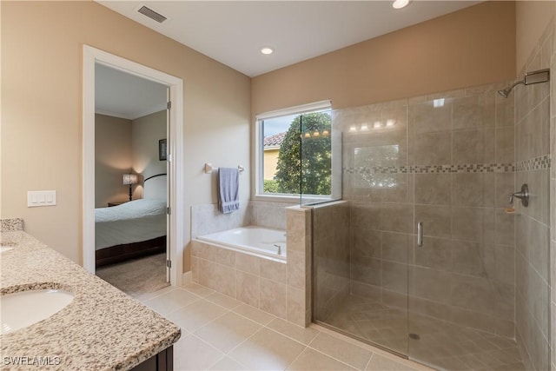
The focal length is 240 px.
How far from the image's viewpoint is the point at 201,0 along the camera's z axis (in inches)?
83.0

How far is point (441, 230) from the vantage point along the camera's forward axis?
2.28 meters

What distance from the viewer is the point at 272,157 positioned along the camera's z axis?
3664 mm

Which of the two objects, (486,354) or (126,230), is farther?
(126,230)

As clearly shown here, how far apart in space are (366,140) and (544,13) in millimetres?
1493

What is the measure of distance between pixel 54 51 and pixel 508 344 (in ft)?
13.8

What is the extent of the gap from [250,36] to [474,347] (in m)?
3.45

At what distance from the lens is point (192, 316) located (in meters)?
2.19

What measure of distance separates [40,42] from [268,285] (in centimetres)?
268

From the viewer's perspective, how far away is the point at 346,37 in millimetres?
2662

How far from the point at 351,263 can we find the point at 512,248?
136 cm

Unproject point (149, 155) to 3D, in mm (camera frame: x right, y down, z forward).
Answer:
(-2880, -664, 5465)

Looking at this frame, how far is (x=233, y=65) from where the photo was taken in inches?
131

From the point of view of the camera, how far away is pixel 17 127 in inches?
69.1

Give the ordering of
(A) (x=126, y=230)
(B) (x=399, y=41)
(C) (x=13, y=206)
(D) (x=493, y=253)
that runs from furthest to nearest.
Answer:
(A) (x=126, y=230), (B) (x=399, y=41), (D) (x=493, y=253), (C) (x=13, y=206)

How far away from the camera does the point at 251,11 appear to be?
2254mm

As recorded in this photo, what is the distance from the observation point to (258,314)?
2.25 metres

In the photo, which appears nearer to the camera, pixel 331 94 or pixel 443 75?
pixel 443 75

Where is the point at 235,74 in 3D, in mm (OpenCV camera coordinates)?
(-599, -1582, 3459)

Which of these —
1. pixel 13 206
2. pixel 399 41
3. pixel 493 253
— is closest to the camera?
pixel 13 206

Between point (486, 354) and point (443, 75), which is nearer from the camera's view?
point (486, 354)

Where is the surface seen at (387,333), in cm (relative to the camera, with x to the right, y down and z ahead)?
(89, 121, 199)

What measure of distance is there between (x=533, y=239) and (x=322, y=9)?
241 cm
